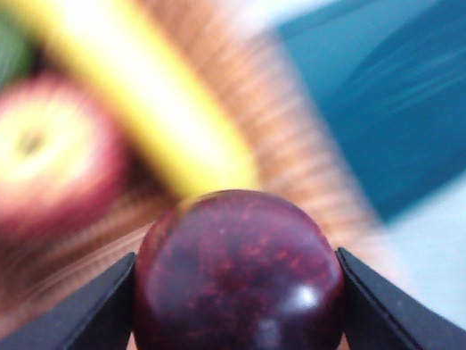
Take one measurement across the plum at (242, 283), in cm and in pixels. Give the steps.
Actual size ≈ 5.4 cm
Edge pixels: (135, 283), (343, 283)
Size in pixels = 343 − 135 = 208 px
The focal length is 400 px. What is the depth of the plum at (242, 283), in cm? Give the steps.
Distance = focal length × actual size / size in pixels = 400 × 5.4 / 208 = 10.4 cm
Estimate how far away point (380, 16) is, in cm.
30.4
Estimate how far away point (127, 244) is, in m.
0.23
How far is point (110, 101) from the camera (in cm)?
19.8
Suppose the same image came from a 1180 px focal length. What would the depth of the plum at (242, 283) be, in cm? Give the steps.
Distance = focal length × actual size / size in pixels = 1180 × 5.4 / 208 = 30.6 cm
